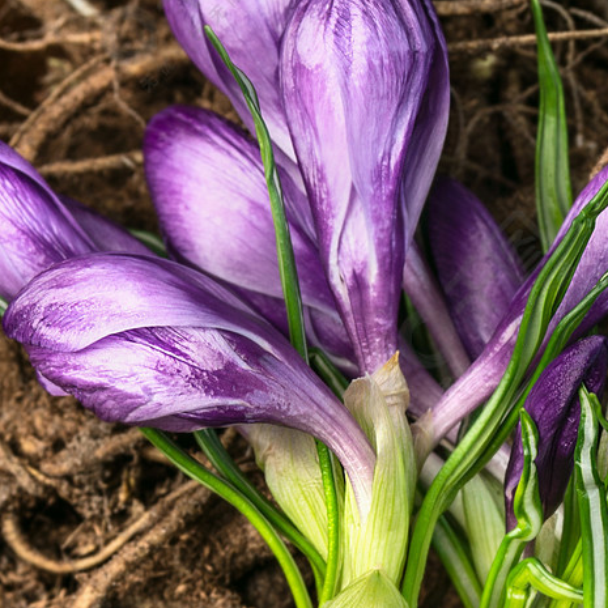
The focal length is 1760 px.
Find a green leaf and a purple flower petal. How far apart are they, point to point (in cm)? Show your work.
Green leaf: at (292, 305), depth ≈ 18.5 cm
Purple flower petal: at (365, 124), depth ≈ 18.3 cm
Difference in the image plane ≈ 2.0 cm
Depth difference = 18.5 - 18.3 = 0.2 cm
Distance = sqrt(difference in the image plane^2 + depth difference^2) = sqrt(2.0^2 + 0.2^2) = 2.0 cm
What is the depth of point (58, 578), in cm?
22.3
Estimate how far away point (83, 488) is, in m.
0.219
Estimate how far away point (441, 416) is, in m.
0.191
